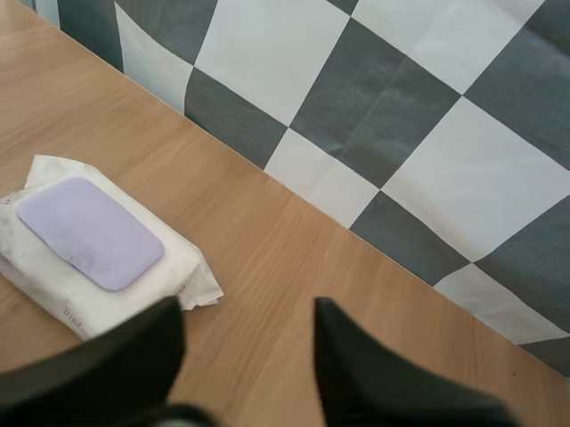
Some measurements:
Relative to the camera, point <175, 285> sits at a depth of 31 centimeters.
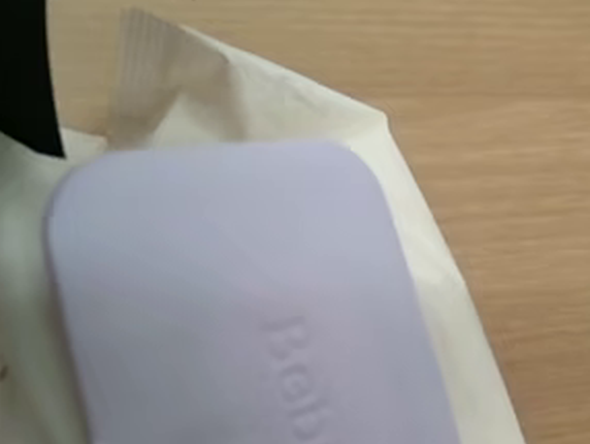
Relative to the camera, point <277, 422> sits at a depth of 13 centimeters.
